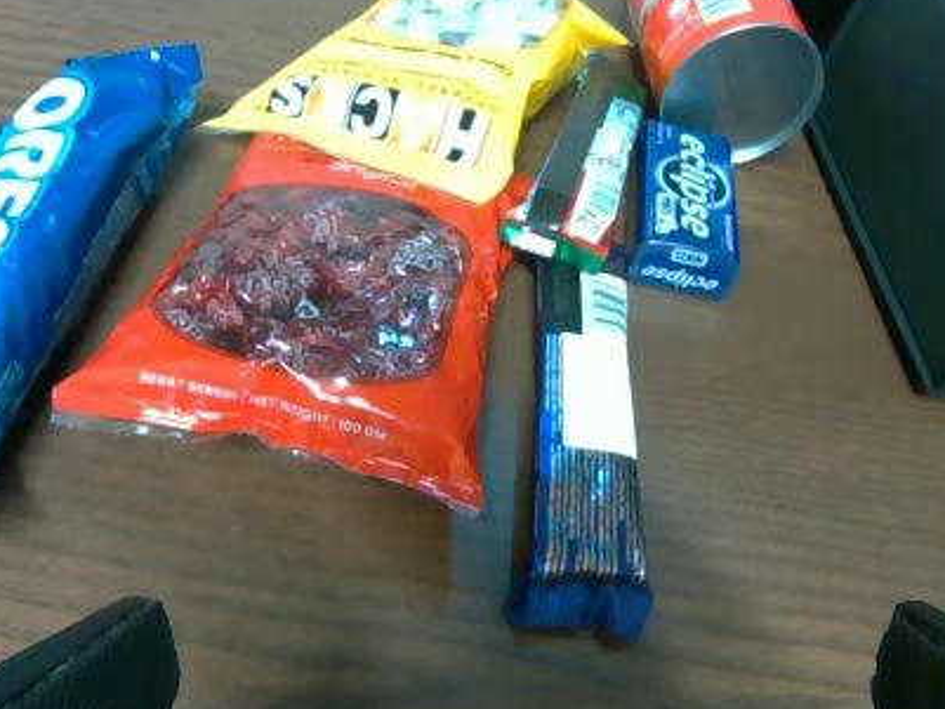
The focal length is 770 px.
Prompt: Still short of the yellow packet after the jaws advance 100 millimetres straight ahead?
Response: yes

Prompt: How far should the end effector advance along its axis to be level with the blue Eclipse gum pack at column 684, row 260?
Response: ~197 millimetres

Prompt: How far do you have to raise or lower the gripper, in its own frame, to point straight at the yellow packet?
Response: up by 40 millimetres

